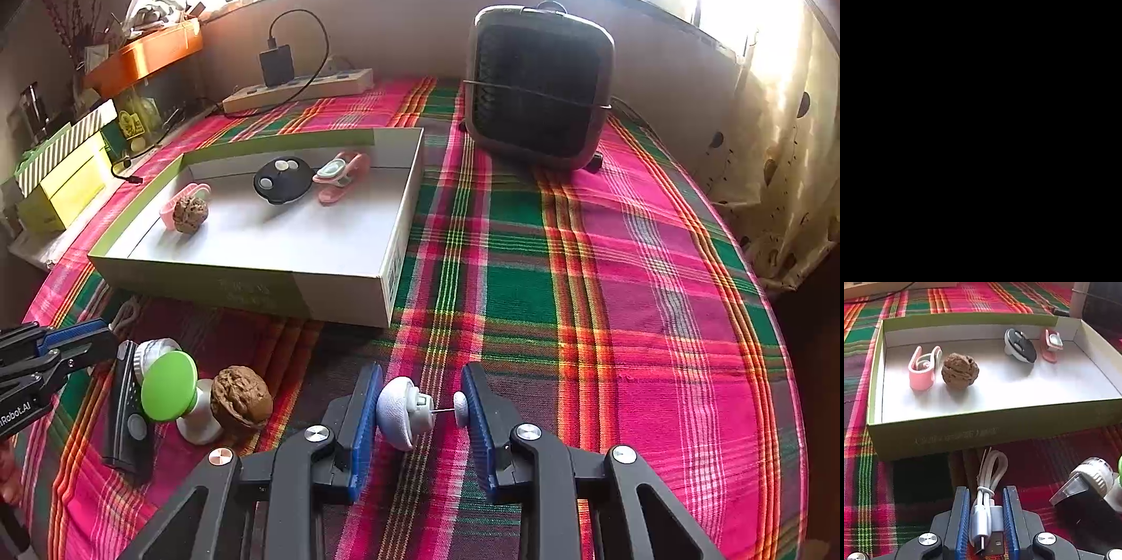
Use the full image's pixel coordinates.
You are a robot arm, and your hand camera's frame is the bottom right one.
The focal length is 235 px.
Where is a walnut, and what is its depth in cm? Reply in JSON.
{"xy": [959, 370], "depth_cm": 18.2}
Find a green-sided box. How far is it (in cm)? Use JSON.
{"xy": [946, 434], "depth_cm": 14.2}
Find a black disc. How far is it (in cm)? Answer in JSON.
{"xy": [1021, 345], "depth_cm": 22.3}
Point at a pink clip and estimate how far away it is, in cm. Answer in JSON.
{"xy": [924, 367], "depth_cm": 19.4}
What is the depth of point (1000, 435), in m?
0.157
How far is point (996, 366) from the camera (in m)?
0.225
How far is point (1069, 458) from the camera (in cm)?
16.8
